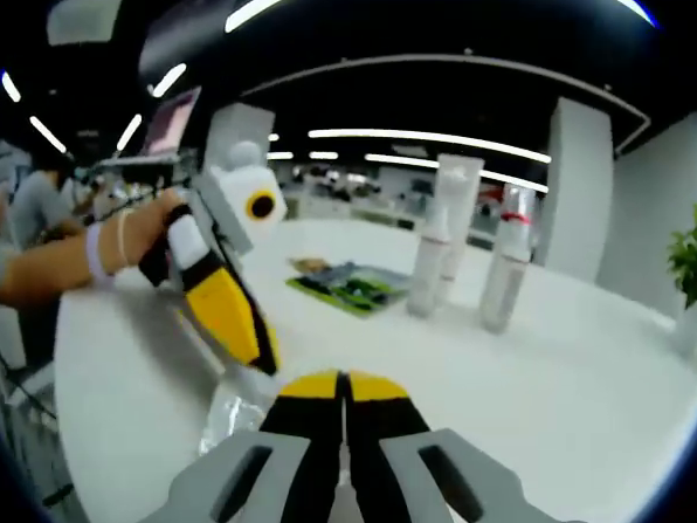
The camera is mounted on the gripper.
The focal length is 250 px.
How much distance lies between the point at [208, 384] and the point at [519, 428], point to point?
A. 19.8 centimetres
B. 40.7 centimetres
A
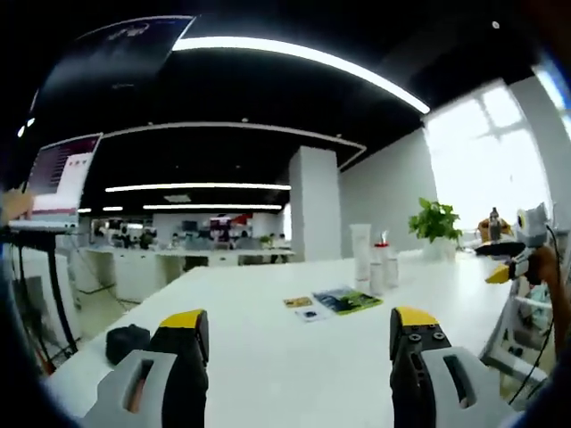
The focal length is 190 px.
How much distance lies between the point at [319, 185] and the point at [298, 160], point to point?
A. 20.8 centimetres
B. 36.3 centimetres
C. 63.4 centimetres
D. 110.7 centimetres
C
